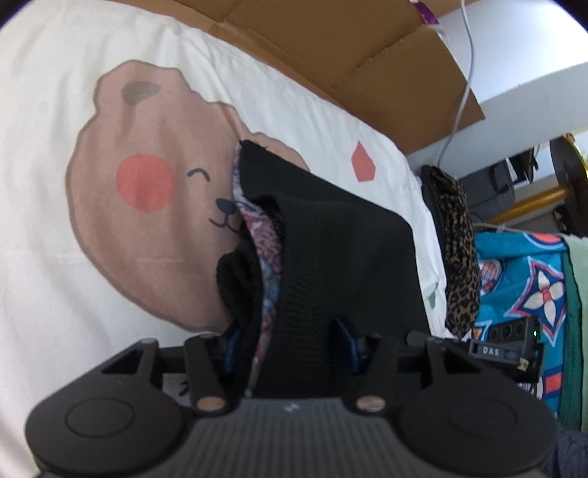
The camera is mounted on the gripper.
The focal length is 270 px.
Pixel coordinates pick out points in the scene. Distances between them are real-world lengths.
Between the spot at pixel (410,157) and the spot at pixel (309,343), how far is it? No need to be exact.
About 0.55 m apart.
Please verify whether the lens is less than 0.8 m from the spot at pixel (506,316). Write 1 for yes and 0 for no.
1
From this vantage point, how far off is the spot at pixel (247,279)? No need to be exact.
That's 0.14 m.
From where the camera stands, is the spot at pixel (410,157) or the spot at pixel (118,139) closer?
Looks like the spot at pixel (118,139).
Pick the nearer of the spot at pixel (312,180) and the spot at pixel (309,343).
The spot at pixel (309,343), by the look of it.
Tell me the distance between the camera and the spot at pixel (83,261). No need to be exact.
It's roughly 0.10 m from the lens.
